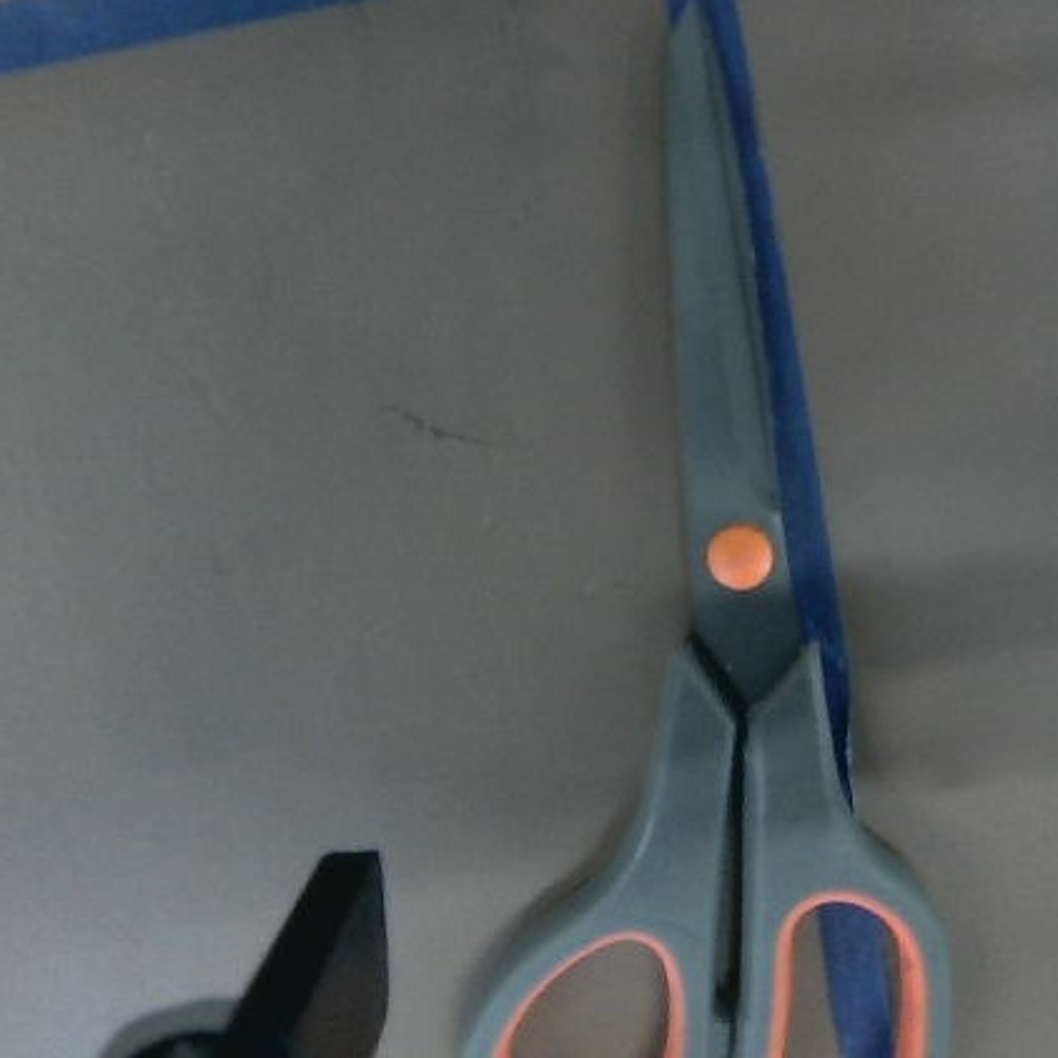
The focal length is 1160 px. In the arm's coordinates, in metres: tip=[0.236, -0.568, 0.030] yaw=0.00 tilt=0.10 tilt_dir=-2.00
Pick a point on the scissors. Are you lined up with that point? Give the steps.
Scissors: at (748, 680)
Going straight down, the gripper lands at: (725, 790)
Offset right in the image: about 0.004 m
Offset up in the image: about 0.017 m
Image right, in the arm's axes = (cos(yaw), sin(yaw)) = (cos(0.00), sin(0.00)) = (1.000, 0.000)
Image up, in the arm's axes = (-sin(yaw), cos(yaw)) = (0.000, 1.000)
Move = offset right * image right + offset up * image up = 0.004 * (1.000, 0.000) + 0.017 * (0.000, 1.000) = (0.004, 0.017) m
New position = tip + move = (0.236, -0.568) + (0.004, 0.017) = (0.240, -0.551) m
Length of the move = sqrt(0.004^2 + 0.017^2) = 0.017 m
Lined up (within 0.02 m)? 0.017 < 0.02, so yes
